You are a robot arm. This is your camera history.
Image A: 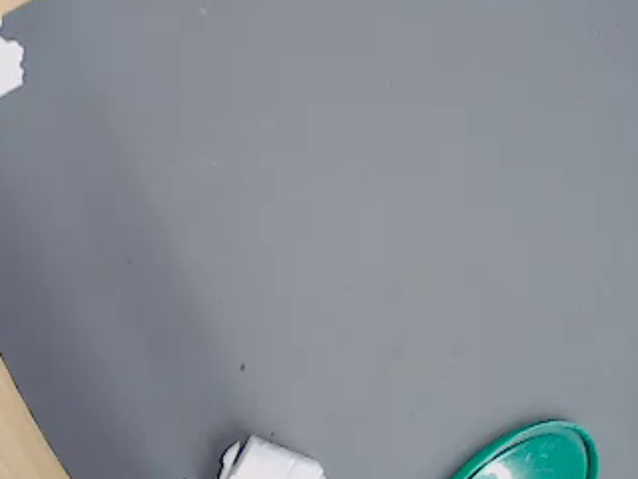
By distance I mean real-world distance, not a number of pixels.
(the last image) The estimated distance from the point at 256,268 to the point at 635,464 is 8.1 inches.
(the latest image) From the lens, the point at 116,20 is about 6.3 inches away.
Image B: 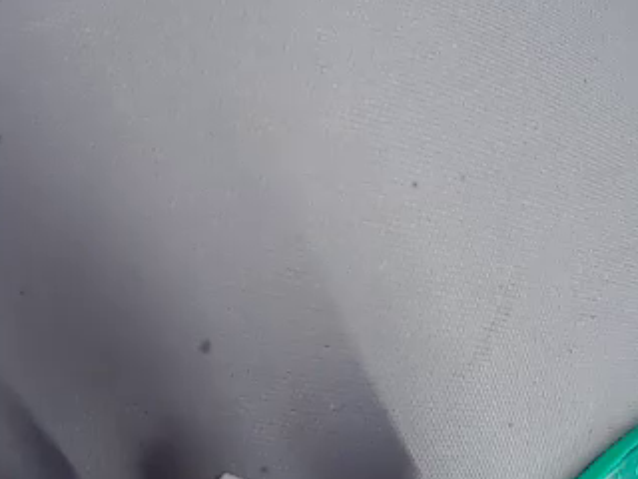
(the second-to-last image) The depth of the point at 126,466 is 5.8 inches.
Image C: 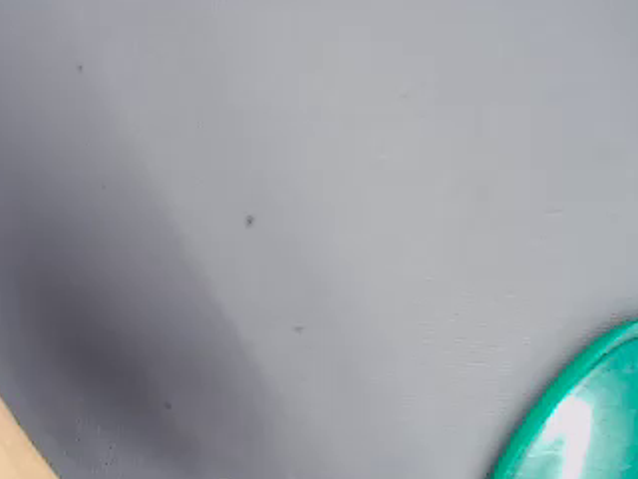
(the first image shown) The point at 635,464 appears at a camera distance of 7.2 inches.
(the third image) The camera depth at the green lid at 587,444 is 4.8 inches.
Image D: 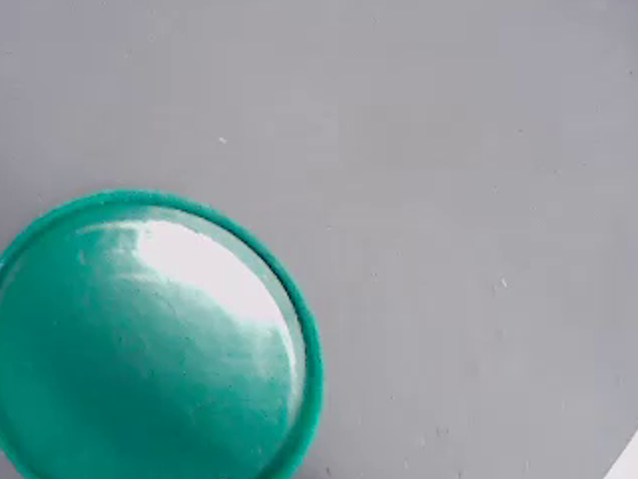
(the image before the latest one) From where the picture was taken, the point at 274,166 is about 4.1 inches away.
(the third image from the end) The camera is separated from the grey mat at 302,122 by 3.1 inches.
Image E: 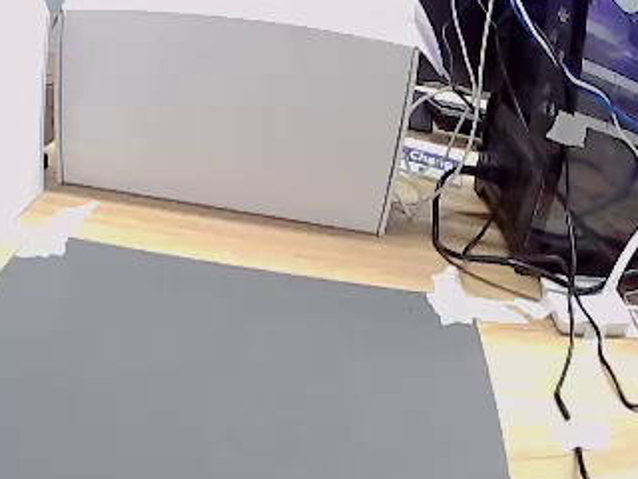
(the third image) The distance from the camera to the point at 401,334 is 4.4 inches.
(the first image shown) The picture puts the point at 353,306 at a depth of 6.4 inches.
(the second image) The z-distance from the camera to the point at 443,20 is 3.2 inches.
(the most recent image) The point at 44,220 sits 18.8 inches from the camera.
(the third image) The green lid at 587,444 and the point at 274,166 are 4.5 inches apart.
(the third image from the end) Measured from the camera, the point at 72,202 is 3.9 inches away.
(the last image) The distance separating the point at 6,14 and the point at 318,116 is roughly 11.5 inches.
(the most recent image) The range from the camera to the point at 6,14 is 14.8 inches.
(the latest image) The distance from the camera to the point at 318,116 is 19.2 inches.
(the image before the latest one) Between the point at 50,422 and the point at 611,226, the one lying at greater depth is the point at 611,226.
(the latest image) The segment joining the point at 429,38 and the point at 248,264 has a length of 10.4 inches.
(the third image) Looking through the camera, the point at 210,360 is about 4.2 inches away.
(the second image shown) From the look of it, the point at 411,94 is 3.2 inches from the camera.
